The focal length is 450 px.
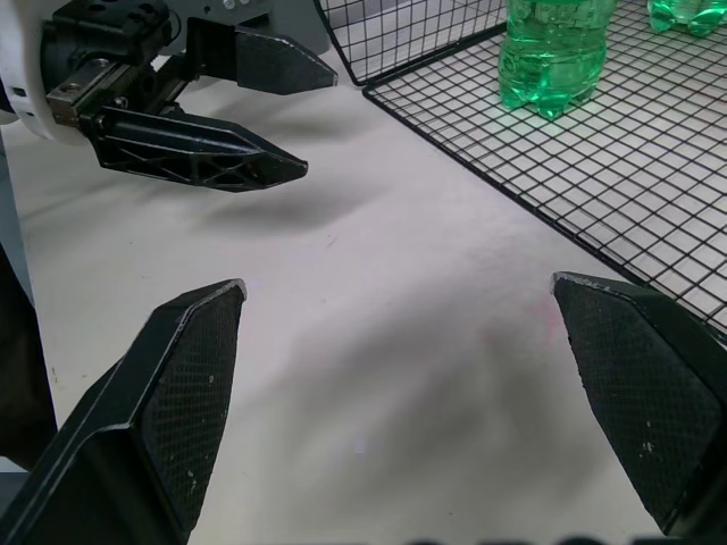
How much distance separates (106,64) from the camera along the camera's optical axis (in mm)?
167

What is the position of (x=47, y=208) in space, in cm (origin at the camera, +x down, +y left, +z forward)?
(-3.8, 19.0, 27.1)

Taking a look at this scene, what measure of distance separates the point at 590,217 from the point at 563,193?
21 millimetres

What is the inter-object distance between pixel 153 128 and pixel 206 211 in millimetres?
95

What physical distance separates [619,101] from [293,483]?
0.959 ft

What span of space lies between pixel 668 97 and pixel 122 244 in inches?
13.35

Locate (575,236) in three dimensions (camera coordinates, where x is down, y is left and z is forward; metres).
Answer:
(-0.017, -0.104, 0.214)

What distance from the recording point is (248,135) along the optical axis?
6.31 inches

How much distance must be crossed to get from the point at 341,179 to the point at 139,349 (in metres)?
0.203

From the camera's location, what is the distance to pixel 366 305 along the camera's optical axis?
7.83 inches

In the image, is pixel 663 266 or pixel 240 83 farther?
pixel 240 83

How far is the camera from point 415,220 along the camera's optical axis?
23.2 cm

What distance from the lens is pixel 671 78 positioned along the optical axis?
29.2cm

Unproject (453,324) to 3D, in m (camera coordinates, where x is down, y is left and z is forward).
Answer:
(0.022, -0.040, 0.188)

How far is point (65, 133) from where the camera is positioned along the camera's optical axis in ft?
0.542

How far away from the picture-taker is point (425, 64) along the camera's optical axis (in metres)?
0.340

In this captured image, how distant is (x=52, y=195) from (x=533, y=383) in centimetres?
29.5

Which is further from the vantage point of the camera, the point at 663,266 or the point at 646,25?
the point at 646,25

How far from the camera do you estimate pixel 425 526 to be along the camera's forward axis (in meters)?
0.140

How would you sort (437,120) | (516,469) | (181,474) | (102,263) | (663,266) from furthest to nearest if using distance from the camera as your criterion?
1. (437,120)
2. (102,263)
3. (663,266)
4. (516,469)
5. (181,474)

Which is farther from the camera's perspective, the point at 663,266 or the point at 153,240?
the point at 153,240

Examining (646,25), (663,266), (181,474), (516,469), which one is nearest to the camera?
(181,474)

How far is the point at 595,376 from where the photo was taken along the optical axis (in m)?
0.087
